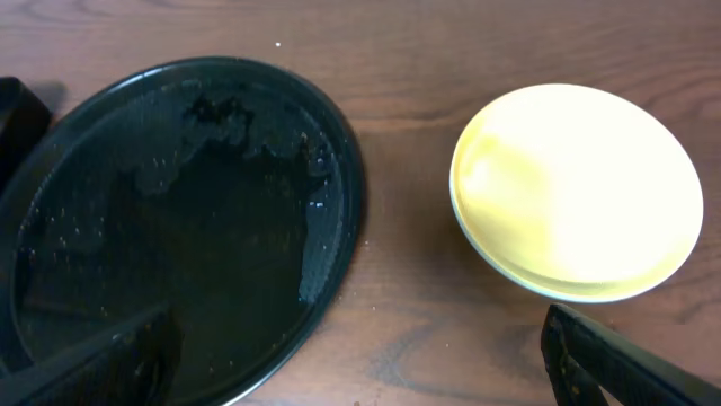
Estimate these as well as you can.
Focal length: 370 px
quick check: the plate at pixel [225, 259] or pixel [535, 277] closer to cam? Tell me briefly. Pixel [535, 277] sits closer.
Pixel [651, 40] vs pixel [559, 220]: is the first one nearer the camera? no
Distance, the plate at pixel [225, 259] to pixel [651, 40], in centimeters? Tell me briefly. Around 46.8 cm, point to point.
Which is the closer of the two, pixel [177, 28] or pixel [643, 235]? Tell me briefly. Pixel [643, 235] is nearer.
